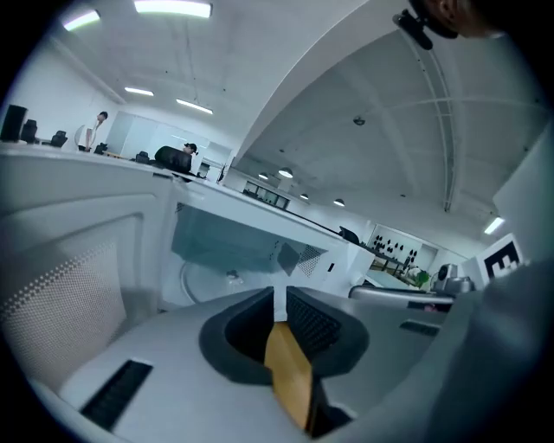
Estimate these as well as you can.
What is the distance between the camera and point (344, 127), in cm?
about 208.5 centimeters
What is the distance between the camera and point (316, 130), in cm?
about 246.6 centimeters
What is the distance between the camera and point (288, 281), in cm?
about 33.3 centimeters
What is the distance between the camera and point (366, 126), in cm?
about 180.9 centimeters
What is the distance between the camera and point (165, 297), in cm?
about 16.5 centimeters
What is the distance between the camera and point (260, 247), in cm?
about 46.4 centimeters
